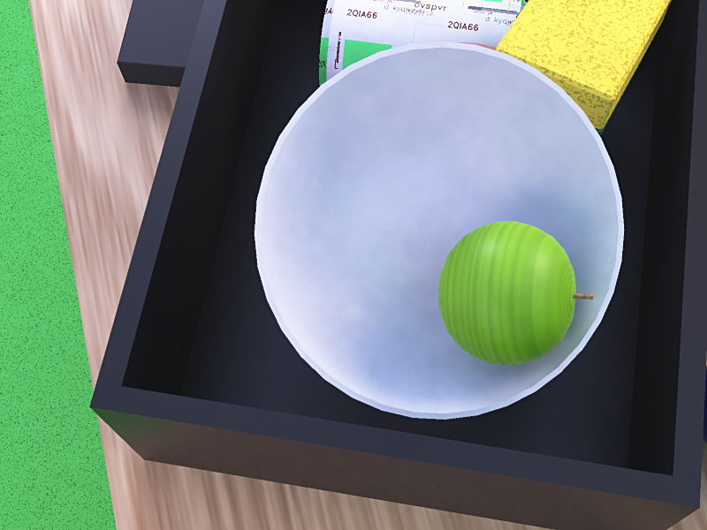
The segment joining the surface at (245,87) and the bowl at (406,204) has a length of 6.8 inches.
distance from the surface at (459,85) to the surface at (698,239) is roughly 5.9 inches
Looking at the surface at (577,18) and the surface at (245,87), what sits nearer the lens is the surface at (577,18).
